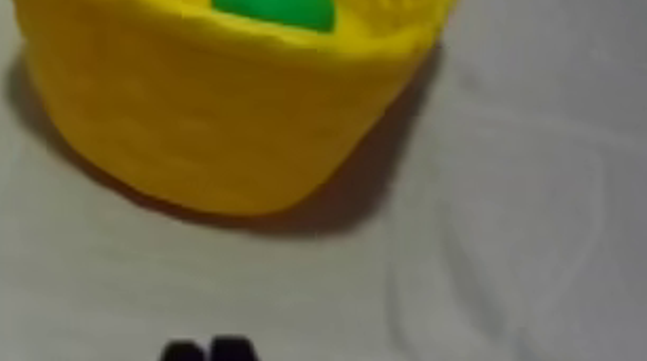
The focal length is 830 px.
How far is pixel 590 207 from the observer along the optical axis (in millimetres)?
406

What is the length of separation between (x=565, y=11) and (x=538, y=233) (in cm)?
21.8

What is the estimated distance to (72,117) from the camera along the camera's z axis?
1.047ft

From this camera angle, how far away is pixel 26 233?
1.023ft

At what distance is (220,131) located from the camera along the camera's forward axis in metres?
0.29

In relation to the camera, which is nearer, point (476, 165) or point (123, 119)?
point (123, 119)

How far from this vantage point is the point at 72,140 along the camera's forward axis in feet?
1.08

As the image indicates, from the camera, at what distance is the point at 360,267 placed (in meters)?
0.34

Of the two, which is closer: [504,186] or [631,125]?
[504,186]

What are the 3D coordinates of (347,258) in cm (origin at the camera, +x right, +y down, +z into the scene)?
(1.0, 3.3, 34.5)

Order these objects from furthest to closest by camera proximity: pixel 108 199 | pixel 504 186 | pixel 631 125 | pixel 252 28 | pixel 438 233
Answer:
pixel 631 125, pixel 504 186, pixel 438 233, pixel 108 199, pixel 252 28

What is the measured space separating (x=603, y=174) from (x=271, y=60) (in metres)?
0.24

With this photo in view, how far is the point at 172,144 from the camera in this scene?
30.5cm

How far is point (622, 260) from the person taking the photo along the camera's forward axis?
1.260ft

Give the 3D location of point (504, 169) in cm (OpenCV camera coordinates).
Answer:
(9.1, -0.5, 40.8)

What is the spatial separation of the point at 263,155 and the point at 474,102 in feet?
0.58

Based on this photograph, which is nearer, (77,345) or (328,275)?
(77,345)

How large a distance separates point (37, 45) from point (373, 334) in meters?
0.17

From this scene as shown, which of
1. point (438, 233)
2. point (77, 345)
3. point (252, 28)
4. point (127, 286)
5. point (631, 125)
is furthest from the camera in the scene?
point (631, 125)

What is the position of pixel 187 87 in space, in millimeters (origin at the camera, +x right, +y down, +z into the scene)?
(-46, -32, 278)

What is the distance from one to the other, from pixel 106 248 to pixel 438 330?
13.7 cm

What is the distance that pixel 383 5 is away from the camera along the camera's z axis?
0.44m

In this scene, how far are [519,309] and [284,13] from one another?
173mm
